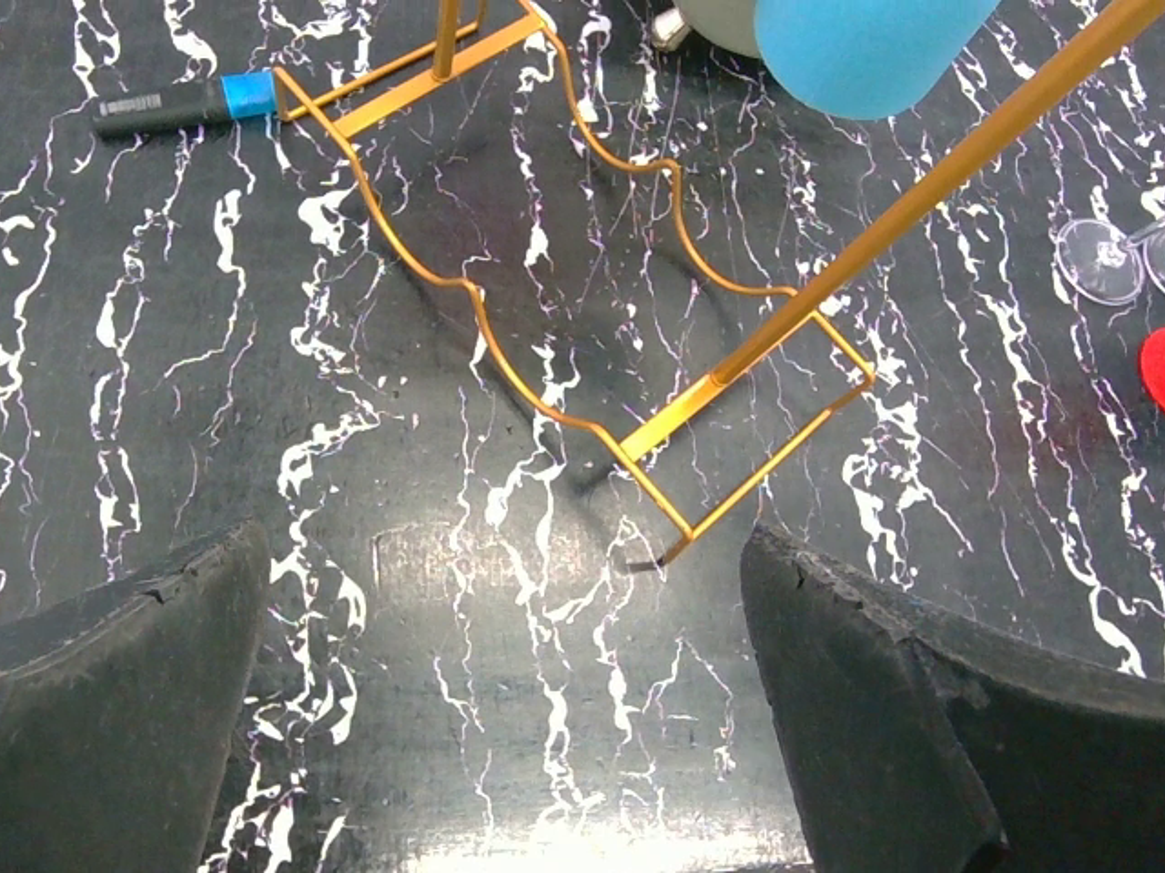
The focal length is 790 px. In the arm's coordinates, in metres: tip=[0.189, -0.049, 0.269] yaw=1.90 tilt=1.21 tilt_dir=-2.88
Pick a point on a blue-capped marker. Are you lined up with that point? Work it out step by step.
Blue-capped marker: pixel (232, 99)
Where the gripper would land, going straight down: (413, 644)
Error right in the image ≈ -0.118 m
Error up in the image ≈ 0.299 m
Image right, in the arm's axes = (cos(yaw), sin(yaw)) = (cos(1.90), sin(1.90)) = (-0.323, 0.946)
Image up, in the arm's axes = (-sin(yaw), cos(yaw)) = (-0.946, -0.323)
Move = error right × image right + error up × image up = -0.118 × (-0.323, 0.946) + 0.299 × (-0.946, -0.323) = (-0.245, -0.208) m
Goal = tip + move = (0.189, -0.049) + (-0.245, -0.208) = (-0.056, -0.257) m
Distance to move = √((-0.245)² + (-0.208)²) = 0.321 m
Lined up (within 0.02 m)? 0.321 ≥ 0.02, so no
